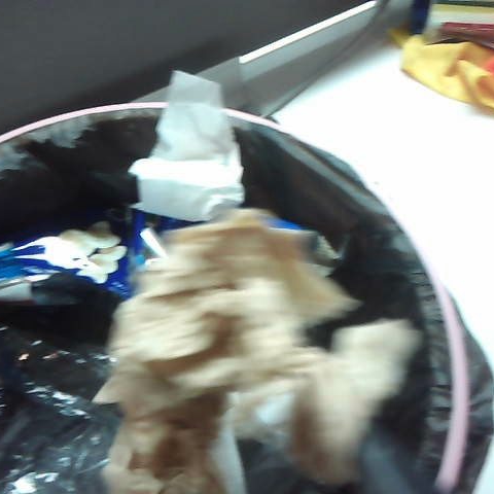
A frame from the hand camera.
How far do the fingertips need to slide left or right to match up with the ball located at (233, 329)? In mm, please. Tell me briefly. 15 mm right, more or less.
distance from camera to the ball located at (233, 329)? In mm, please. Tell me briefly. The ball located at (233, 329) sits about 136 mm away.
